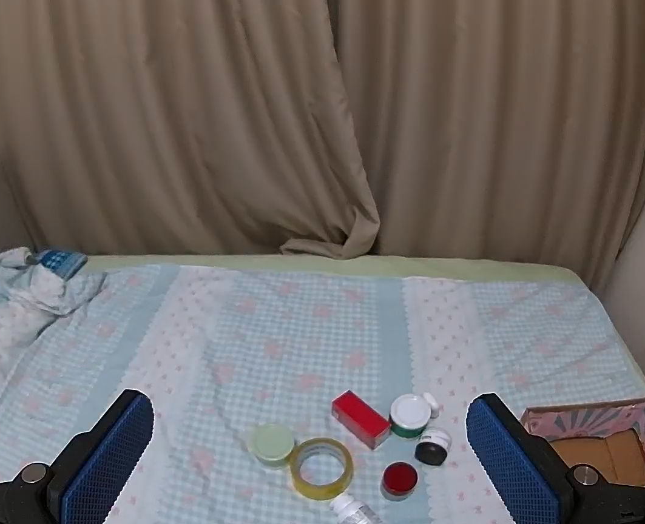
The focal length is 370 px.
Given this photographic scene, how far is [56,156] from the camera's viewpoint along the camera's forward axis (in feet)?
3.21

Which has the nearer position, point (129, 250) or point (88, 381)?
point (88, 381)

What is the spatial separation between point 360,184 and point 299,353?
1.494ft

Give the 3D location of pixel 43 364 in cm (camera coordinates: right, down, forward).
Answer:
(-67.5, 23.3, 69.3)

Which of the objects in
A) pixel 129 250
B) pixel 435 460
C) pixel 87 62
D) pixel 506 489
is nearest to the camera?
pixel 506 489

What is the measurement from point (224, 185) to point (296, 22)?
0.52m

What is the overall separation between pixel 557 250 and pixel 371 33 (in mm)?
872

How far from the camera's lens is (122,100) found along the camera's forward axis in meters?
0.88

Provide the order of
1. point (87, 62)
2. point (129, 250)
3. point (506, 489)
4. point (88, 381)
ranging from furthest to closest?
1. point (129, 250)
2. point (87, 62)
3. point (88, 381)
4. point (506, 489)

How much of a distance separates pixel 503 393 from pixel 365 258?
542mm

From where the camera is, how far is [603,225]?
0.93 metres

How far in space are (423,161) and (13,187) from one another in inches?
55.39

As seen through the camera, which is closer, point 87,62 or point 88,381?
point 88,381

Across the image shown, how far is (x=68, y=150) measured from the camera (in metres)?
0.96

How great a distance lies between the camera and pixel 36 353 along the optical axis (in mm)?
717

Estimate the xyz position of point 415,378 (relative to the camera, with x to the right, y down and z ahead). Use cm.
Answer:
(18.3, 22.3, 68.3)

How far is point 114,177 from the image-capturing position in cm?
104.8

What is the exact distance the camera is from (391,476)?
0.48 metres

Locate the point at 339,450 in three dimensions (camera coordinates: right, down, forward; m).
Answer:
(0.029, 0.298, 0.538)

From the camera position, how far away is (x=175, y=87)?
0.88m

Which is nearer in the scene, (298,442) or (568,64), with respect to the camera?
(298,442)

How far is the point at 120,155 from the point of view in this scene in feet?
3.27

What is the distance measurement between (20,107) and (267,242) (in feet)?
3.21
